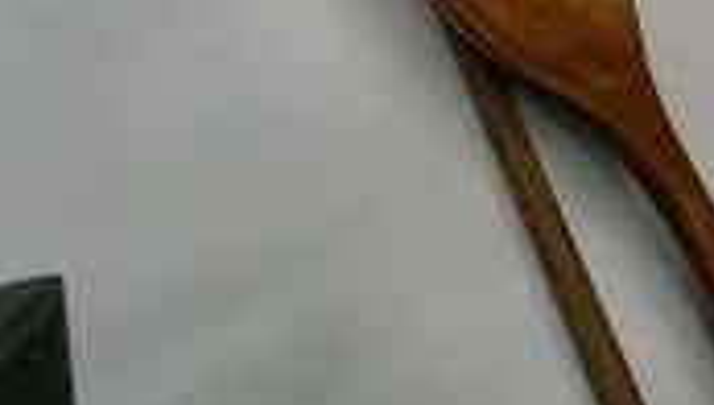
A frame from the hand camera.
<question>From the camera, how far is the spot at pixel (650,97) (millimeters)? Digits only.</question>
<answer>156</answer>
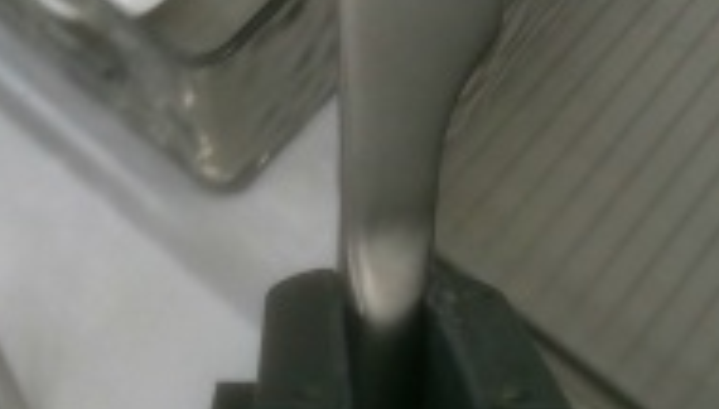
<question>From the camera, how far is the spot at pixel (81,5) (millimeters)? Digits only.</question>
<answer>193</answer>
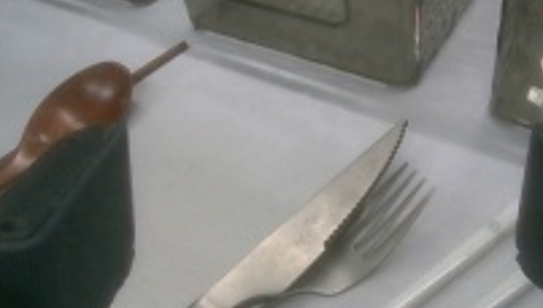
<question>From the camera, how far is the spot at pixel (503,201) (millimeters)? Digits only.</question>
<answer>249</answer>
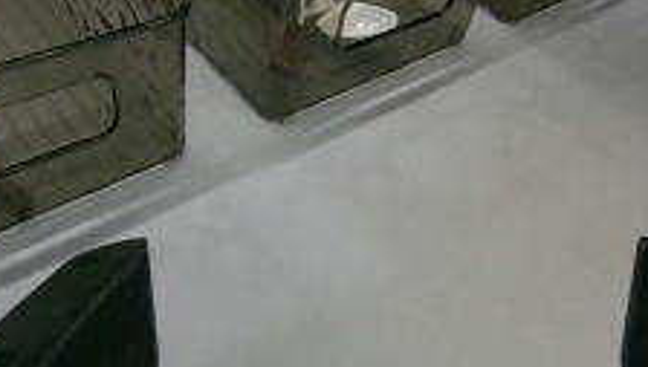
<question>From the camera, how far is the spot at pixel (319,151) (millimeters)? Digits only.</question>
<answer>308</answer>
